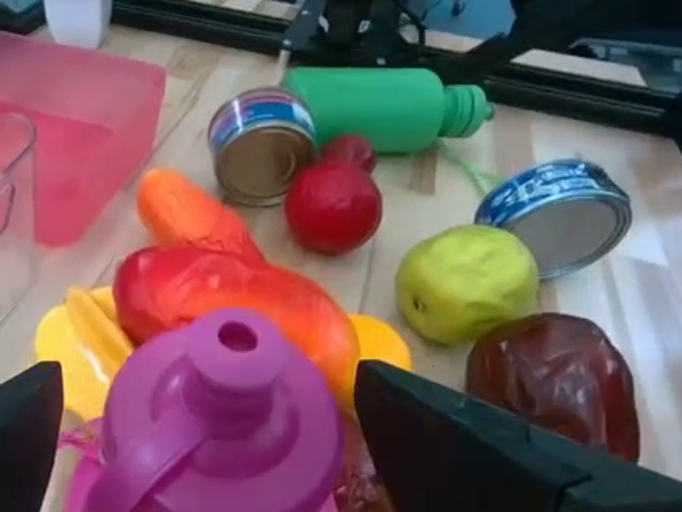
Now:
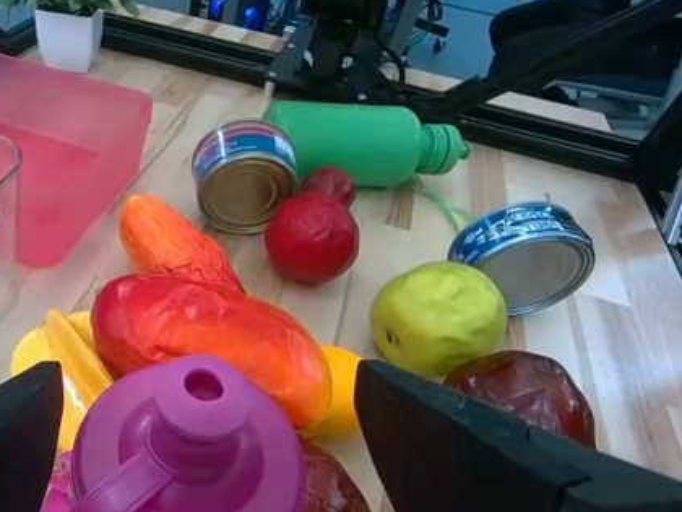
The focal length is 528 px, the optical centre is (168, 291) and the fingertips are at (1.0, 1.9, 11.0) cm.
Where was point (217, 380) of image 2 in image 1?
[251, 332]
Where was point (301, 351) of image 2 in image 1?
[327, 318]
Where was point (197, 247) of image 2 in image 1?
[216, 219]
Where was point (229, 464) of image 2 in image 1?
[264, 419]
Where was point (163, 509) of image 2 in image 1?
[198, 465]
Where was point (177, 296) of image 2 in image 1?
[199, 266]
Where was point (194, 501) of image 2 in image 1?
[229, 457]
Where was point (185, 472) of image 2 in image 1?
[220, 427]
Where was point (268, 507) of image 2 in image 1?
[305, 464]
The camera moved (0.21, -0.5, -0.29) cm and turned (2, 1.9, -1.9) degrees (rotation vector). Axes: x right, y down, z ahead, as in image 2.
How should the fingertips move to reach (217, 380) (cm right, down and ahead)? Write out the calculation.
Same point in image 1: (251, 332)
Lens distortion: small
Without the rotation = (251, 332) rotated by (-2, -1.9, 1.9) degrees = (232, 353)
Disparity in y = 353 - 380 = -27 px
Pixels from centre = 353 - 291 = 62 px
Depth = (focal length × move down - pixels from centre × move ahead) / disparity = (528 × (-0.5) - 62 × (-0.29)) / (-27) = (-264 - (-17.98)) / (-27) = -246.02 / (-27) = 9.1 cm
Right of the camera = (x - centre x) × depth / focal length = (217 - 168) × 9.1 / 528 = 0.8 cm
Down from the camera = (y - centre y) × depth / focal length = (380 - 291) × 9.1 / 528 = 1.5 cm
From the fingertips = (right, down, depth) - fingertips = (0.8, 1.5, 9.1) - (1.0, 1.9, 11.0) = (-0.2, -0.4, -1.9) cm
If I closed now, would that point be between the fingertips? yes
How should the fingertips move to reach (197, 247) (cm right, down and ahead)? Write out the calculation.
Same point in image 1: (216, 219)
Lens distortion: small
Without the rotation = (216, 219) rotated by (-2, -1.9, 1.9) degrees = (200, 239)
Disparity in y = 239 - 247 = -8 px, too small to triangulate
Depth by eye ≈ 34.1 cm
Right of the camera = (x - centre x) × depth / focal length = (197 - 168) × 34.1 / 528 = 1.9 cm
Down from the camera = (y - centre y) × depth / focal length = (247 - 291) × 34.1 / 528 = -2.8 cm
From the fingertips = (right, down, depth) - fingertips = (1.9, -2.8, 34.1) - (1.0, 1.9, 11.0) = (0.9, -4.7, 23.1) cm
If I closed now, would that point be between the fingertips? no
